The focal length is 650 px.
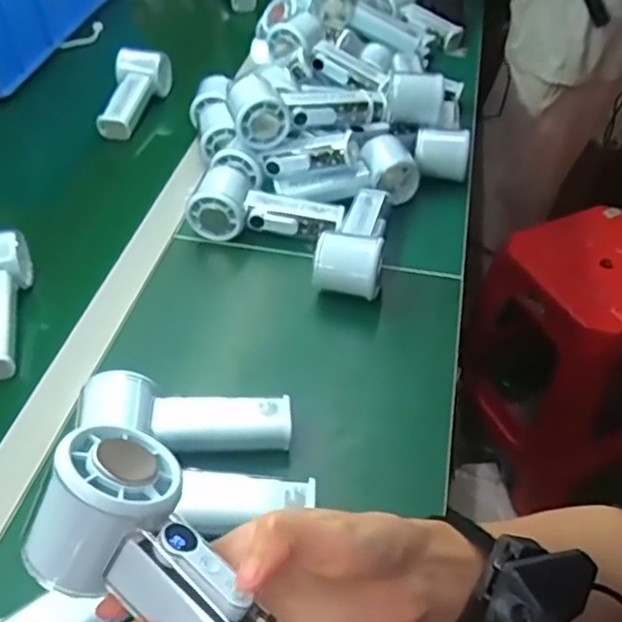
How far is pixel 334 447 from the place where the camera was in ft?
1.69

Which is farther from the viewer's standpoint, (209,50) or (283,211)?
(209,50)

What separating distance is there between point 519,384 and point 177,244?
3.474ft

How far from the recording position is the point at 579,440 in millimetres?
1198

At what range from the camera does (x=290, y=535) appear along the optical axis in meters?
0.27

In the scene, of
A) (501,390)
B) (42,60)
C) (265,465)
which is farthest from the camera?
(501,390)

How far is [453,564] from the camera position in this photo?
0.33 metres

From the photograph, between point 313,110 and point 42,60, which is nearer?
point 313,110

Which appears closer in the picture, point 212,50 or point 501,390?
point 212,50

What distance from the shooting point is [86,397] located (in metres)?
0.47

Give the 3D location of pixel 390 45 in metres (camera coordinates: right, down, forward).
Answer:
(0.109, -0.362, 0.895)

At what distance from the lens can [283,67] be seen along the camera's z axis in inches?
30.94

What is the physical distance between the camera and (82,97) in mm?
1100

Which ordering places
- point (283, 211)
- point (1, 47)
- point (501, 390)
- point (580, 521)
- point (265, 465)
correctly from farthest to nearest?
point (501, 390)
point (1, 47)
point (283, 211)
point (265, 465)
point (580, 521)

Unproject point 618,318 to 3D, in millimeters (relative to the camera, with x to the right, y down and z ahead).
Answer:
(477, 11, 998)

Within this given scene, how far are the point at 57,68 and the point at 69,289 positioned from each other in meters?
0.35

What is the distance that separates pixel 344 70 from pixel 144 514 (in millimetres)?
671

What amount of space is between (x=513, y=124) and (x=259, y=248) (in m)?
0.74

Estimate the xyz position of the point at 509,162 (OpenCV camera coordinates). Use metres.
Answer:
(0.402, -0.301, 1.312)

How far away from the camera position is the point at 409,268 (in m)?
0.65

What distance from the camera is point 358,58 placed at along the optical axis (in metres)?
0.83

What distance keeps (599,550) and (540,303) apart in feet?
2.30

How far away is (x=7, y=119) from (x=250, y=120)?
0.49 m
